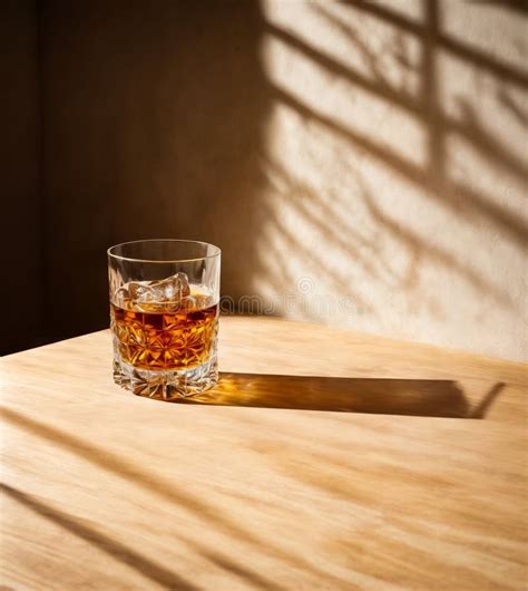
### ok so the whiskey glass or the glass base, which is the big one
The whiskey glass

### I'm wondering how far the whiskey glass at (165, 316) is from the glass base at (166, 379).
About 4.3 cm

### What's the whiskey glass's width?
About 7.4 cm

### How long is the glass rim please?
About 8.2 cm

